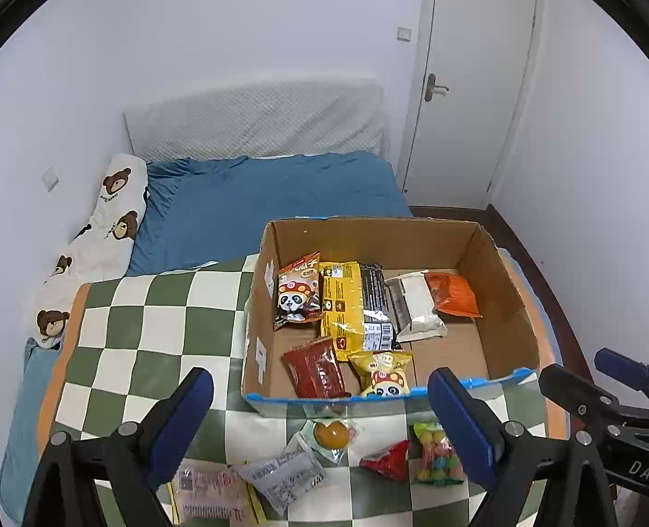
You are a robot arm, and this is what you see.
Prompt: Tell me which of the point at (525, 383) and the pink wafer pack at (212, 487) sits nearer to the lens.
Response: the pink wafer pack at (212, 487)

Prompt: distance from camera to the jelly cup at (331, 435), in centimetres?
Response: about 28.8 centimetres

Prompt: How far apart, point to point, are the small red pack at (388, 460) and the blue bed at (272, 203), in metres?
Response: about 1.119 metres

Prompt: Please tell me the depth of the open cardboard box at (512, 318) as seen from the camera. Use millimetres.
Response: about 312 millimetres

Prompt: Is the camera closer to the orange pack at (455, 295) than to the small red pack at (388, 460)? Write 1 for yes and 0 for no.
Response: 0

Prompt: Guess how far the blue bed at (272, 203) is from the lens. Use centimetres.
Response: about 121.9 centimetres

